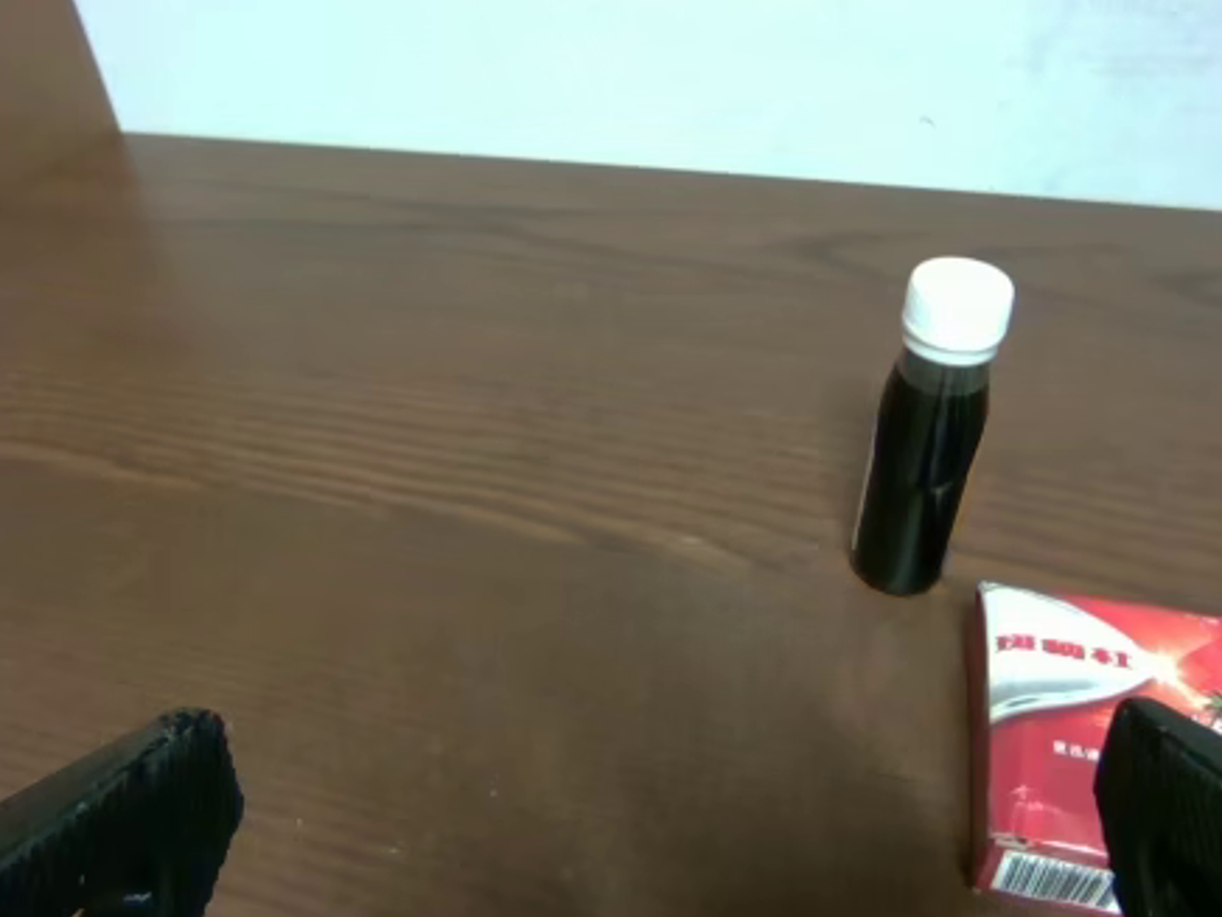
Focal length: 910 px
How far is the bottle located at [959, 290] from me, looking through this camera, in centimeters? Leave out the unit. 25.3
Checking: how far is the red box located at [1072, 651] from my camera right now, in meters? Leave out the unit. 0.257
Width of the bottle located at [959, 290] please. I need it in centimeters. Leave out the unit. 3.1
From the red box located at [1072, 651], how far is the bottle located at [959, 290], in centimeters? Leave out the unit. 10.7
